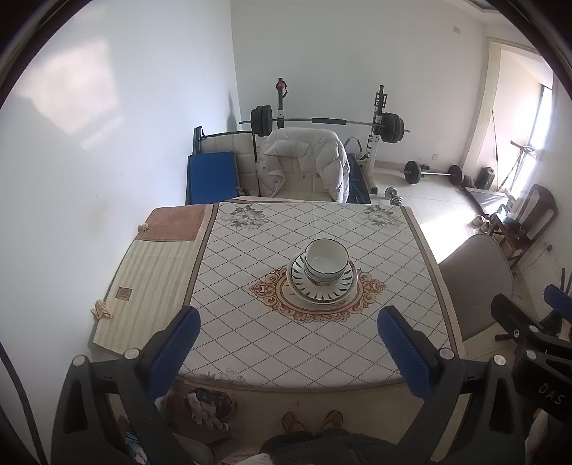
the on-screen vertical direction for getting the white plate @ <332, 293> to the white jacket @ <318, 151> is up
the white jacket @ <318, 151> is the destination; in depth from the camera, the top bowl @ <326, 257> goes farther
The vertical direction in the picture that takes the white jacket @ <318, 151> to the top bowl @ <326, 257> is down.
